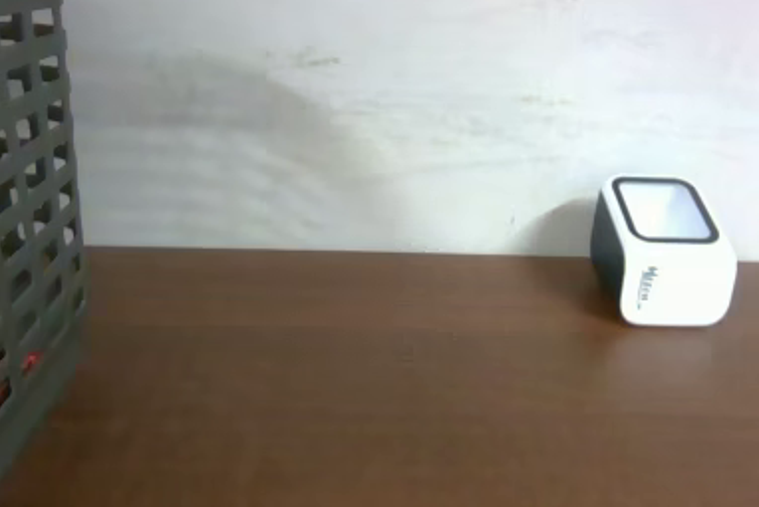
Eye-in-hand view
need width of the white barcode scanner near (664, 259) 11.8 cm
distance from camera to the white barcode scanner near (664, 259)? 49.8 cm
